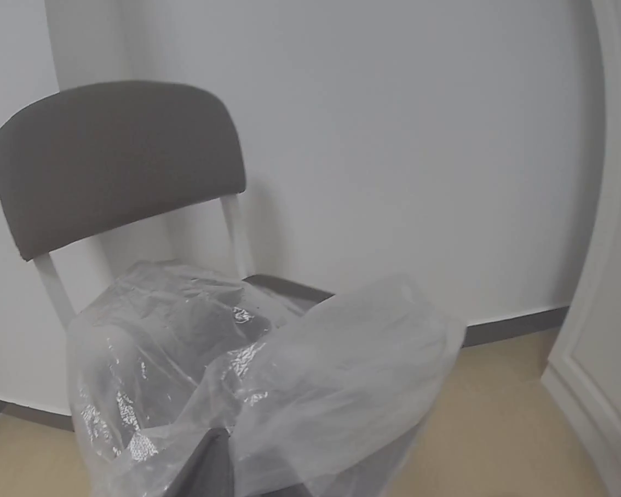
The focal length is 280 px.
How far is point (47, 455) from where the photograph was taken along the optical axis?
443 millimetres

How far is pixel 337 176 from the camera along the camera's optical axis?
26.52 inches

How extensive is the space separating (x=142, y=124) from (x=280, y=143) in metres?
0.34

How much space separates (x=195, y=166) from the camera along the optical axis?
410mm

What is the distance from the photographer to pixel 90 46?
353 mm

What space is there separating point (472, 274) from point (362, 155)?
0.48m

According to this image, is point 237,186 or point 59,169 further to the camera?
point 237,186

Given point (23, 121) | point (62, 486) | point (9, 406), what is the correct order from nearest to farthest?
point (23, 121)
point (62, 486)
point (9, 406)

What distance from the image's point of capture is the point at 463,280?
823 millimetres

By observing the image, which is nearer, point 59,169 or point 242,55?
point 59,169

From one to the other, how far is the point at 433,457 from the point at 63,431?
1.06m

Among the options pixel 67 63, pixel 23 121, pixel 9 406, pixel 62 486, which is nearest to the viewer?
pixel 23 121

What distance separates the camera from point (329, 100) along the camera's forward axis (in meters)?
0.61

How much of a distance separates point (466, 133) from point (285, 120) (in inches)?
17.55

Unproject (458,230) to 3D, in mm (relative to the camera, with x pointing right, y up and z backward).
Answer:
(405, 54, -763)

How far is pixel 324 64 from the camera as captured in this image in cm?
58.1

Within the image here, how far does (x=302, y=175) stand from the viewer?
662 mm

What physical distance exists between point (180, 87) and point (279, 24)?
0.31 metres

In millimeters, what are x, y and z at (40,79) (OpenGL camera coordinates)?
(-378, 276, -266)

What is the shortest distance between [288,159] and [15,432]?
1.21 m

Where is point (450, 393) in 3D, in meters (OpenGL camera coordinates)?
(0.429, -0.400, -0.750)

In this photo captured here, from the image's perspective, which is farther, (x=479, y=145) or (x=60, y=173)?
(x=479, y=145)

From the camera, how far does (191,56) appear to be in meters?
0.53
